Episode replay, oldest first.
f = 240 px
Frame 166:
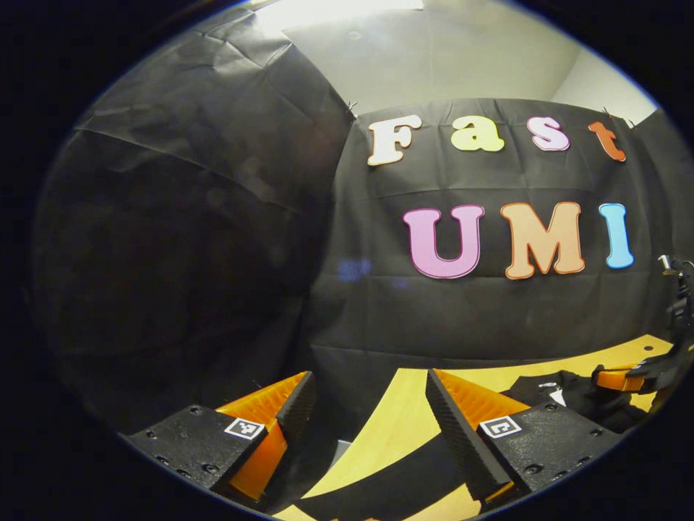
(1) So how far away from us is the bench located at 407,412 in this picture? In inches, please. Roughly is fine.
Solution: 15 in
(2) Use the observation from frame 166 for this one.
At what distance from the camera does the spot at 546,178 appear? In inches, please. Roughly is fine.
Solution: 22 in
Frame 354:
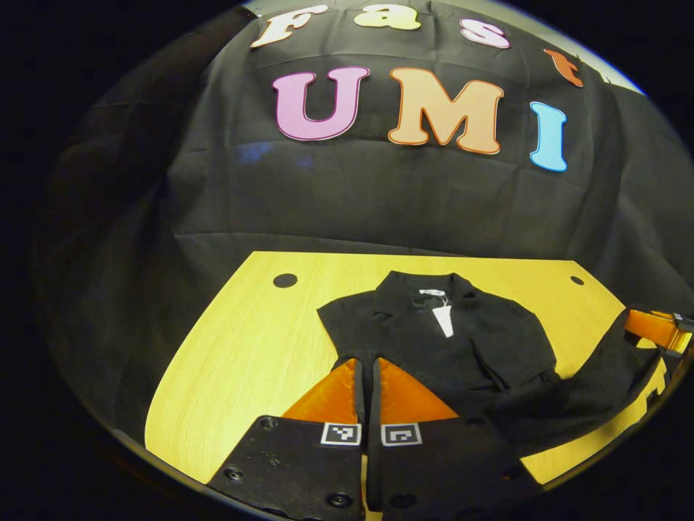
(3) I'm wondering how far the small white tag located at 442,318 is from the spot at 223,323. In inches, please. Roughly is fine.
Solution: 15 in
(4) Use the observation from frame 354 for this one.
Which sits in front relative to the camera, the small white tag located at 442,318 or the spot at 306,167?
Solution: The small white tag located at 442,318
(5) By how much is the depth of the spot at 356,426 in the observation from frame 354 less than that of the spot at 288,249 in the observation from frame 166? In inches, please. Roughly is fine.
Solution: 26 in
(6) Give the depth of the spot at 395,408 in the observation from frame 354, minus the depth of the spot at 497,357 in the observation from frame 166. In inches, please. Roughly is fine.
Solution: -22 in
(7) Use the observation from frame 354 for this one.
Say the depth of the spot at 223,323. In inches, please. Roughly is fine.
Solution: 14 in
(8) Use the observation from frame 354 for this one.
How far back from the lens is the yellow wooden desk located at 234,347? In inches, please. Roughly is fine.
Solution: 12 in
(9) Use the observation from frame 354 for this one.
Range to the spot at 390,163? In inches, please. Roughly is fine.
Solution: 23 in
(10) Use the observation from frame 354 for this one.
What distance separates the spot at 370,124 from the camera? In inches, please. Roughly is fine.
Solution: 21 in
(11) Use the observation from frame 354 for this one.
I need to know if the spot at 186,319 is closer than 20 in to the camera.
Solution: No
